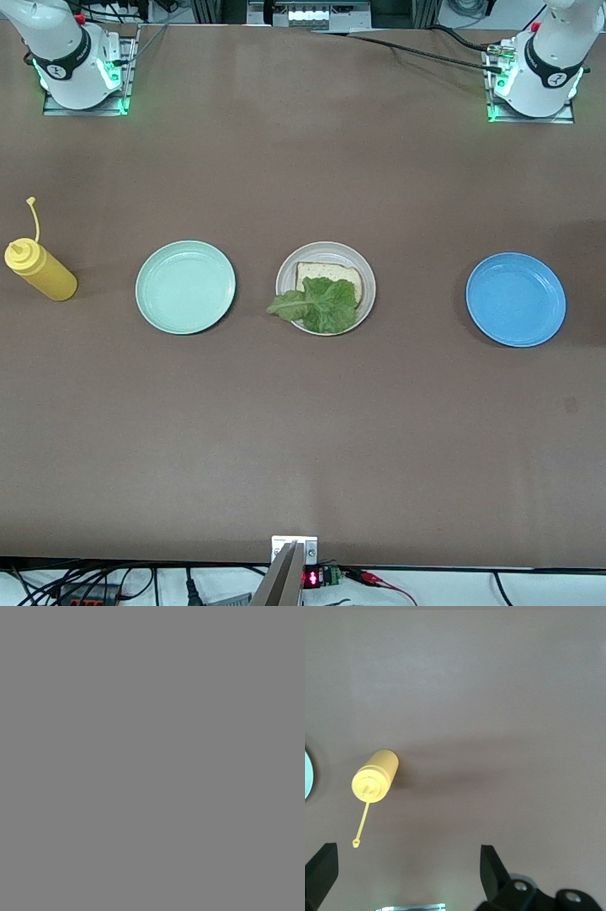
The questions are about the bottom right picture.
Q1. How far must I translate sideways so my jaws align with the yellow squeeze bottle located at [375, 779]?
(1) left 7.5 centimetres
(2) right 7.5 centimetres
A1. (1) left 7.5 centimetres

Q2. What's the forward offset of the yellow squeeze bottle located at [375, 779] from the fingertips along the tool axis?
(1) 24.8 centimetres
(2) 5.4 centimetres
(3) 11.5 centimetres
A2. (1) 24.8 centimetres

